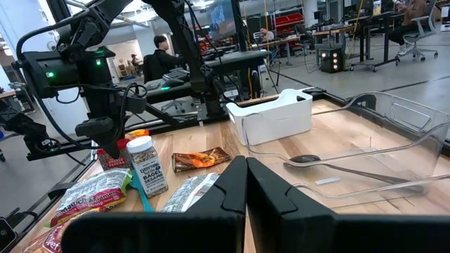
Input: Left or right: where is the seasoning bottle at (143, 153) relative to the jaws?
Output: left
Input: Gripper-frame vertical error to the white label at (149, 169)?
Output: down: 6.4 in
Input: You're trying to reach the white label at (149, 169). Move left or right?
Output: left
